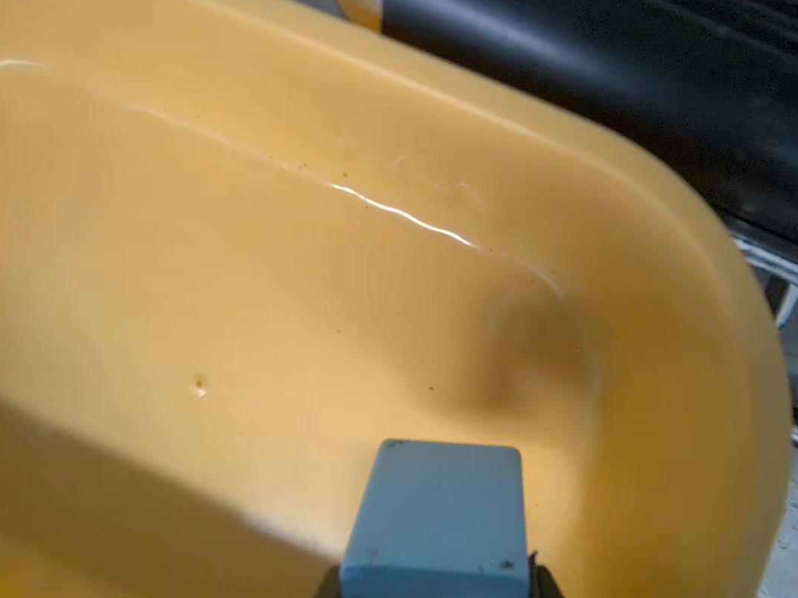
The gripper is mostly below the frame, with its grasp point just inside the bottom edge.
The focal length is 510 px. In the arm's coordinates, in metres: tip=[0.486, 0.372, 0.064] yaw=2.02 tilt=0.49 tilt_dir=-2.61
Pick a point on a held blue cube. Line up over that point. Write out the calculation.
Held blue cube: pixel (438, 524)
Going straight down, the gripper lands at: (432, 594)
Error right in the picture: about 0.002 m
Error up in the picture: about 0.017 m
Picture right, in the arm's axes = (cos(yaw), sin(yaw)) = (cos(2.02), sin(2.02)) = (-0.434, 0.901)
Picture up, in the arm's axes = (-sin(yaw), cos(yaw)) = (-0.901, -0.434)
Move = error right * picture right + error up * picture up = 0.002 * (-0.434, 0.901) + 0.017 * (-0.901, -0.434) = (-0.016, -0.006) m
Target = tip + move = (0.486, 0.372) + (-0.016, -0.006) = (0.470, 0.366) m
Length of the move = sqrt((-0.016)^2 + (-0.006)^2) = 0.017 m
Lined up before the move (within 0.02 m)? 0.017 < 0.02, so yes
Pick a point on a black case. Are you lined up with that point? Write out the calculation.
Black case: pixel (788, 56)
Going straight down, the gripper lands at: (432, 594)
Error right in the picture: about 0.055 m
Error up in the picture: about 0.087 m
Picture right, in the arm's axes = (cos(yaw), sin(yaw)) = (cos(2.02), sin(2.02)) = (-0.434, 0.901)
Picture up, in the arm's axes = (-sin(yaw), cos(yaw)) = (-0.901, -0.434)
Move = error right * picture right + error up * picture up = 0.055 * (-0.434, 0.901) + 0.087 * (-0.901, -0.434) = (-0.102, 0.012) m
Target = tip + move = (0.486, 0.372) + (-0.102, 0.012) = (0.384, 0.384) m
Length of the move = sqrt((-0.102)^2 + 0.012^2) = 0.103 m
Lined up (within 0.02 m)? 0.103 >= 0.02, so no
